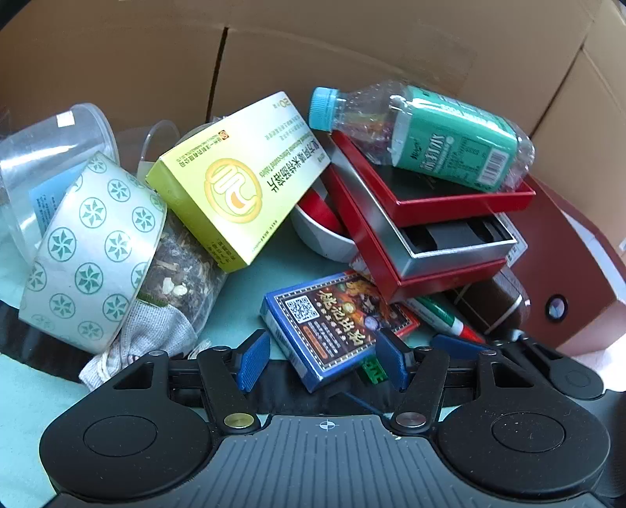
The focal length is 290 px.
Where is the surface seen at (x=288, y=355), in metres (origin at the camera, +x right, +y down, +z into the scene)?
(-0.019, 0.049, 0.155)

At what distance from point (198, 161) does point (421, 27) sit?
0.676 ft

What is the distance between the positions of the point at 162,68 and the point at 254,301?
19.7 cm

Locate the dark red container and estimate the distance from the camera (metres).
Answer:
(571,281), 0.188 metres

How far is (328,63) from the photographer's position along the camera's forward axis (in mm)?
191

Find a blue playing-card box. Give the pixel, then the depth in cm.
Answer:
[337, 317], 17.2 cm

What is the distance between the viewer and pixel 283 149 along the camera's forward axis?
169mm

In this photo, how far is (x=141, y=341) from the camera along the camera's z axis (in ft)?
0.345

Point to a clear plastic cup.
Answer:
(43, 156)

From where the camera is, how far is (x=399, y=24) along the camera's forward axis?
0.168 meters

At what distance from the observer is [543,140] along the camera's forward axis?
0.257m

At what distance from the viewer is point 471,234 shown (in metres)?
0.169

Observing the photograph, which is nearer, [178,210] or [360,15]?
[178,210]

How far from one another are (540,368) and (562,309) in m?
0.096

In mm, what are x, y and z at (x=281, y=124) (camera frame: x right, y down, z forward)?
(-28, -91, 173)

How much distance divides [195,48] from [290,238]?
0.577ft

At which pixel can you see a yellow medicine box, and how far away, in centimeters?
[239,176], 14.0 centimeters

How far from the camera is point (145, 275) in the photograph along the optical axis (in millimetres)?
101

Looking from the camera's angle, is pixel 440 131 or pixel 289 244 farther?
pixel 289 244

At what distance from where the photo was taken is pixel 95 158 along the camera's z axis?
9.0 cm

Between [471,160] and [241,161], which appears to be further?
[471,160]
